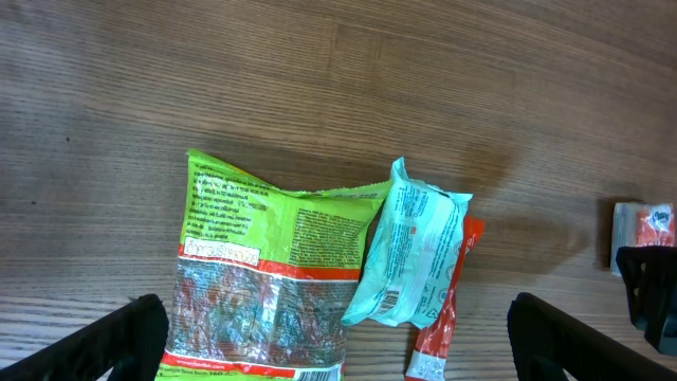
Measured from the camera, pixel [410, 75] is 11 inches away.
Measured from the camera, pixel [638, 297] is 10 inches away.
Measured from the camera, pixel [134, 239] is 9 inches away.
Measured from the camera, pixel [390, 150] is 11 inches away.
